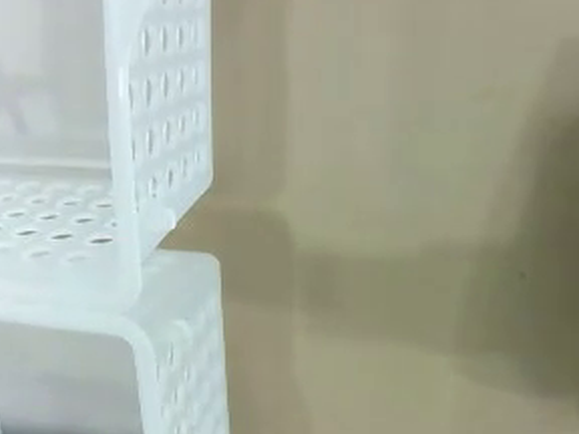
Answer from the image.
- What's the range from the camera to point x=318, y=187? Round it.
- around 9 in
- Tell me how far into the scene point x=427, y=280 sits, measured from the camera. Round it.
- around 9 in
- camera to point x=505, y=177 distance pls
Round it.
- around 8 in
